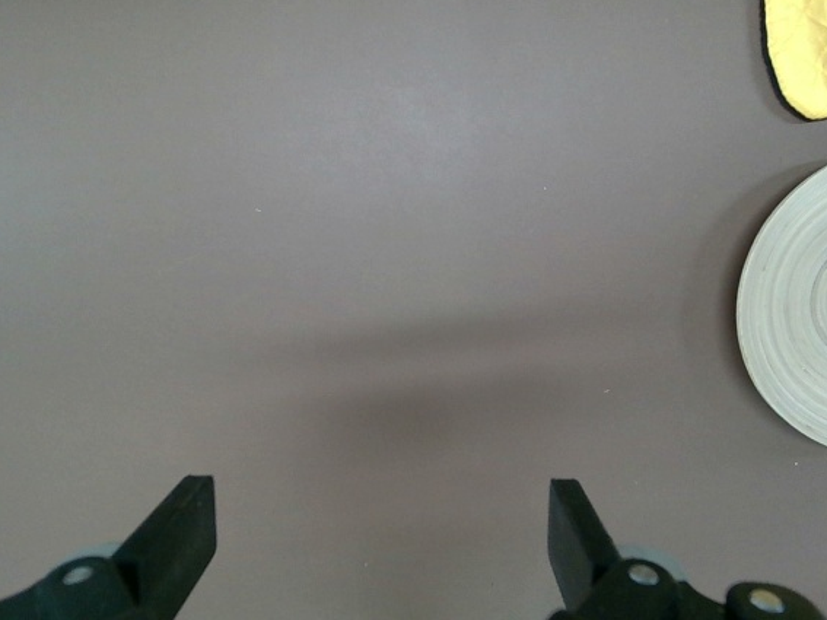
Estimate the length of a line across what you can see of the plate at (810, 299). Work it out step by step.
Real size ≈ 25.2 cm
Opposite edges: (809, 177), (809, 436)
Size in the image = 436 − 177 = 259 px
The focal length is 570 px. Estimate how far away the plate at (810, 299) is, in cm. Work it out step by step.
Distance = focal length × real size / size in the image = 570 × 25.2 / 259 = 55.5 cm
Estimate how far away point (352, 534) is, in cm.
58.9
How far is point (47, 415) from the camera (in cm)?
58.1
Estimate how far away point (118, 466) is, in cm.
58.6
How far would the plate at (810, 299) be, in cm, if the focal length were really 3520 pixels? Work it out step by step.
Distance = focal length × real size / size in the image = 3520 × 25.2 / 259 = 342.5 cm
